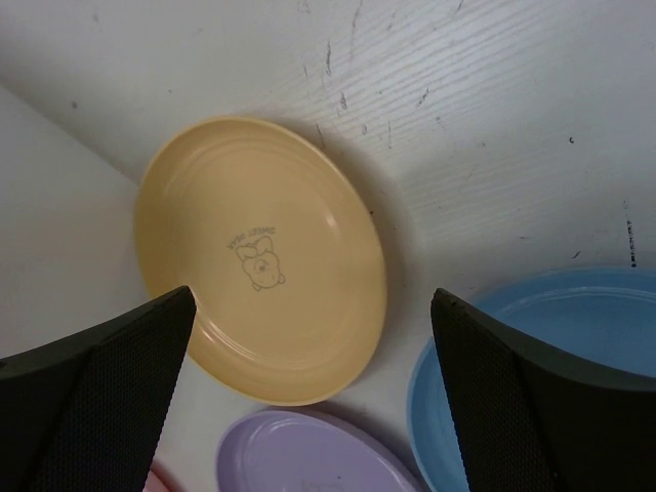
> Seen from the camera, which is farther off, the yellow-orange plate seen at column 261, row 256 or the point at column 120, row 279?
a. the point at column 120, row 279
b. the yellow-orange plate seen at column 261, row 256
a
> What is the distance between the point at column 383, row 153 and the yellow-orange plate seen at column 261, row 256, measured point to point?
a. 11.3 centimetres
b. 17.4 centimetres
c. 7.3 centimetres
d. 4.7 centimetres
a
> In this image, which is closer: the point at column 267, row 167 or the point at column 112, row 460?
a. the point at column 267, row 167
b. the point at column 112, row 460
b
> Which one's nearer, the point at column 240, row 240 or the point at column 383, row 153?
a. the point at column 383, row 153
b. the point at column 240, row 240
a
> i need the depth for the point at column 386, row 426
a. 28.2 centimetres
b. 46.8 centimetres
a
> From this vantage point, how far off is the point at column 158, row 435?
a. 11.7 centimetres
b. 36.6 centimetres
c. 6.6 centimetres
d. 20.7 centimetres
a
